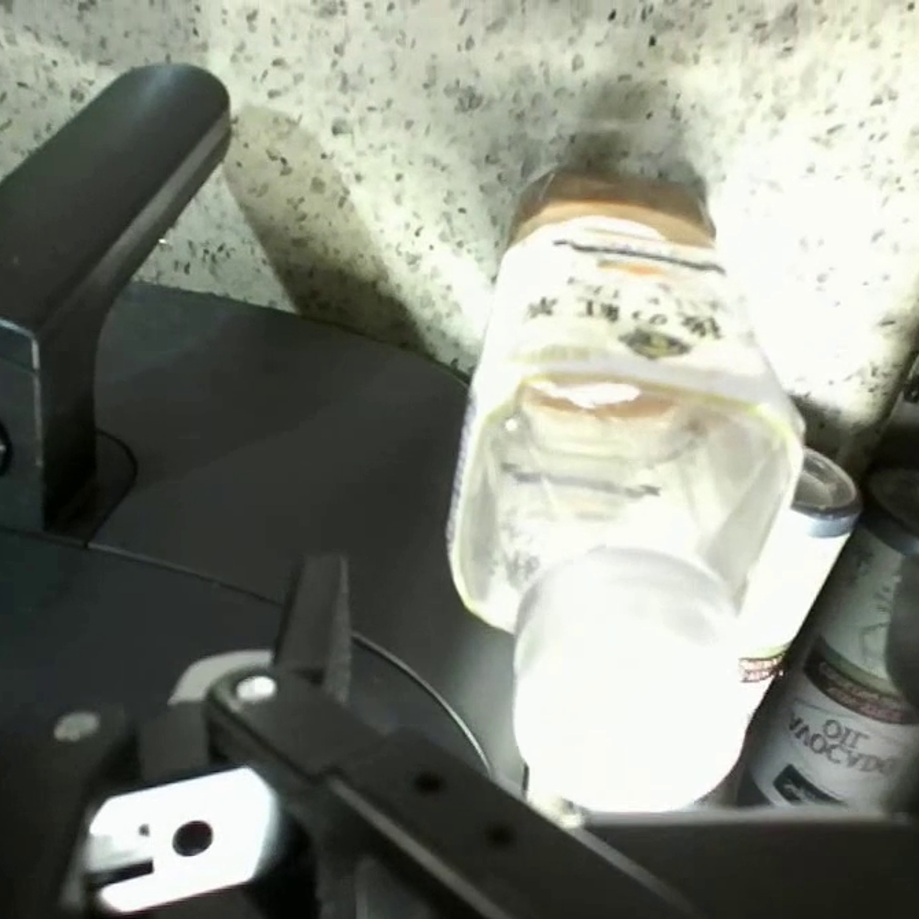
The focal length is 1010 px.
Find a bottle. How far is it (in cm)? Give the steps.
Pixel: (628, 468)
Endpoints: (459, 464), (771, 524)
Size in the image = √((771 − 459)² + (524 − 464)²) = 318 px
Actual size ≈ 5.4 cm
Depth = focal length × actual size / size in the image = 1010 × 5.4 / 318 = 17.2 cm
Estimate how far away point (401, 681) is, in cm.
20.7
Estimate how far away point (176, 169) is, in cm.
24.2
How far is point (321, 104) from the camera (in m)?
0.307
